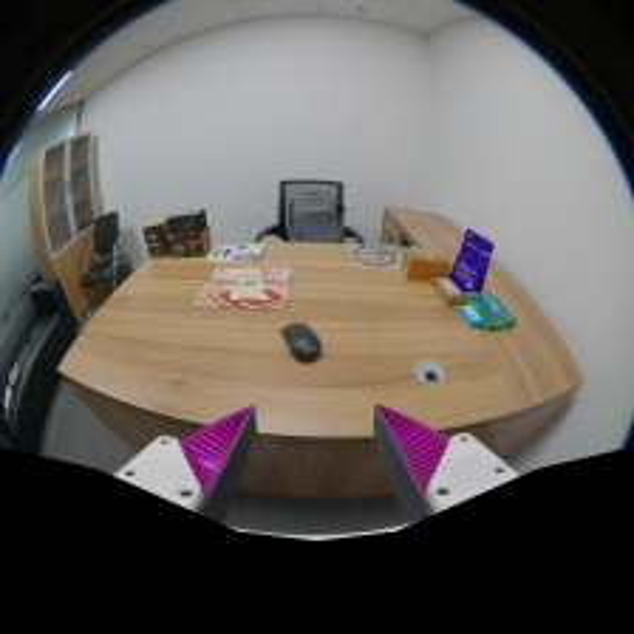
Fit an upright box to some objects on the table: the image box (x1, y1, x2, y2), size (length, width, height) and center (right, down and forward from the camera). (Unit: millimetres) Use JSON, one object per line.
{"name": "black computer mouse", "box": [280, 323, 323, 362], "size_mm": [99, 54, 30], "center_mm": [-32, 49, 500]}

